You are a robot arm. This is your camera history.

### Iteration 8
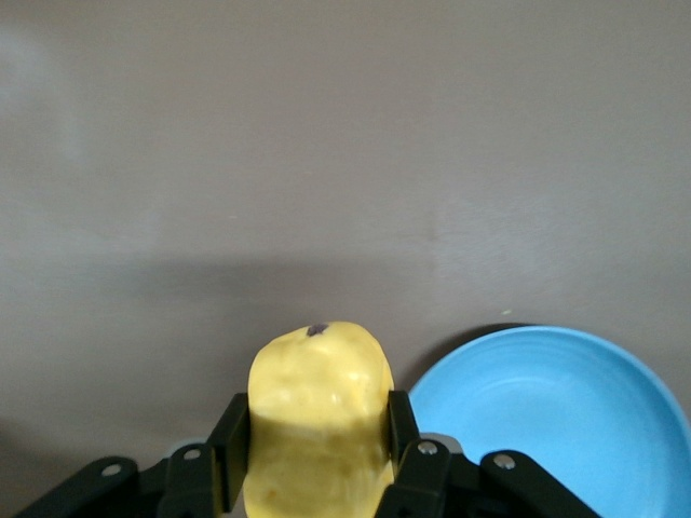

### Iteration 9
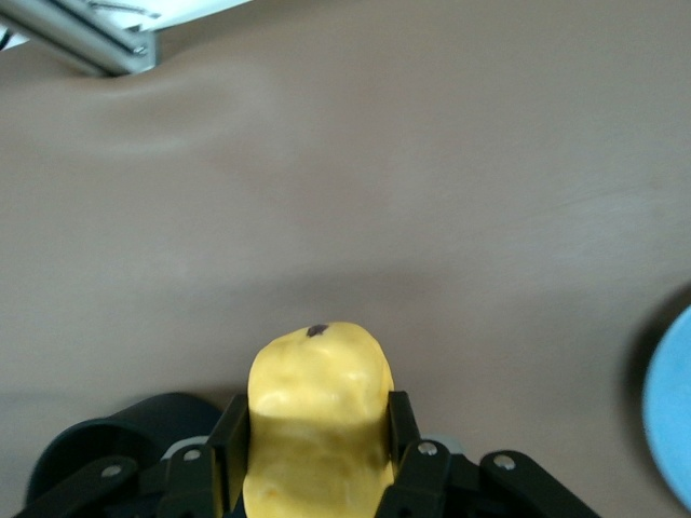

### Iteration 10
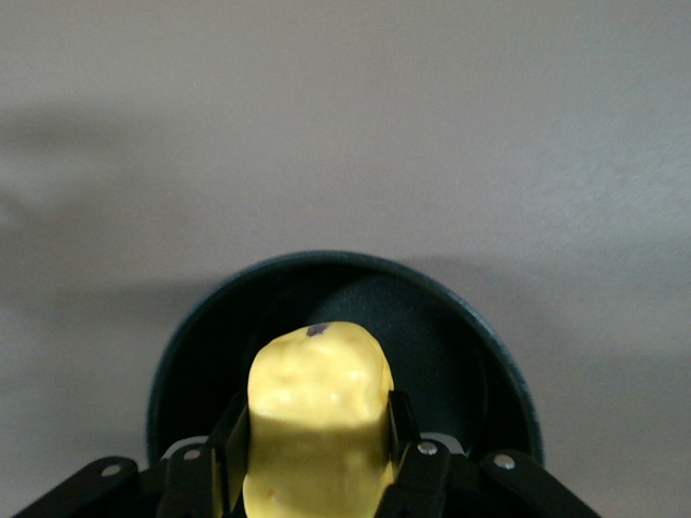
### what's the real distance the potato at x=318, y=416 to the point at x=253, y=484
35 millimetres

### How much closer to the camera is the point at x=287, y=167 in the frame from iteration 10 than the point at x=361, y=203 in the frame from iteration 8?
40 millimetres

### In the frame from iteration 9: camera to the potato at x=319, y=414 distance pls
141 millimetres

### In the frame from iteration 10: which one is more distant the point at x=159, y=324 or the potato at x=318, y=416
the point at x=159, y=324

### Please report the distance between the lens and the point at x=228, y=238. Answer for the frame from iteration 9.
382 millimetres

